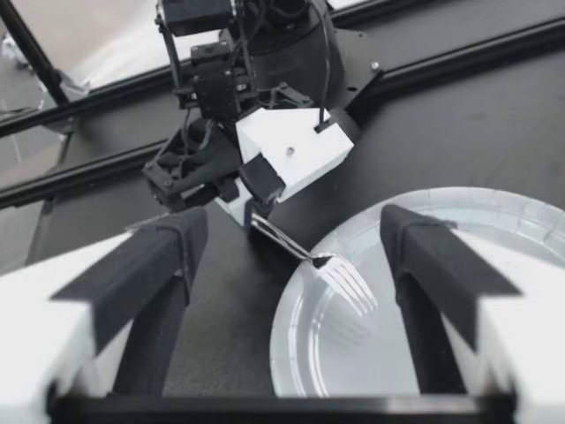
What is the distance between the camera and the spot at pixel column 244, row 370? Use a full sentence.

Looking through the camera, the spot at pixel column 244, row 370 is about 0.437 meters away.

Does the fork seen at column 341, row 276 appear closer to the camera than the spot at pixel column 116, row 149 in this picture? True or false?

true

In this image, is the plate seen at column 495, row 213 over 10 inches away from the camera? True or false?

true

